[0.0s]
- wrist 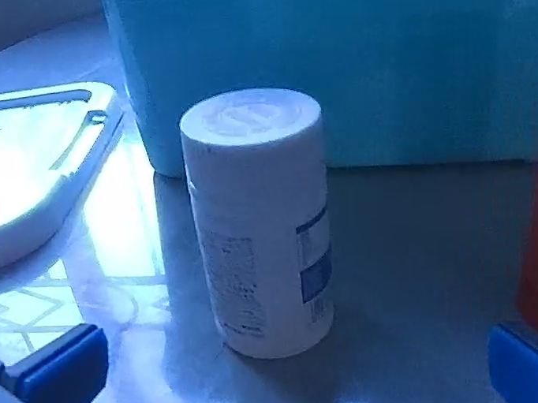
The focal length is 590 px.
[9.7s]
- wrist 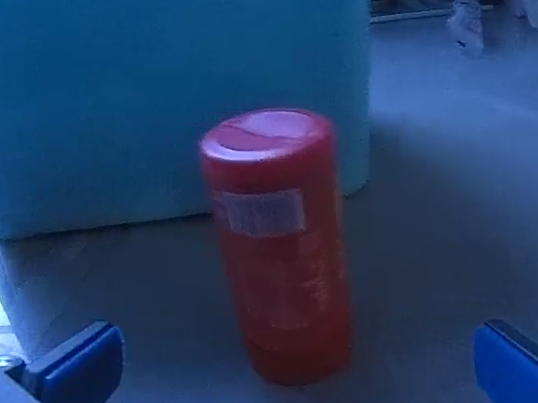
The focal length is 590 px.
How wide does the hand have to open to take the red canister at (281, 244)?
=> roughly 44 millimetres
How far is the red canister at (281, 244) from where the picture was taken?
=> roughly 200 millimetres
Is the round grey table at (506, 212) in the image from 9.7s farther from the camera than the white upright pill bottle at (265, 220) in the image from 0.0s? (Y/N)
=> Y
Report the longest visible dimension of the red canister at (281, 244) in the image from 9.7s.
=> roughly 112 millimetres
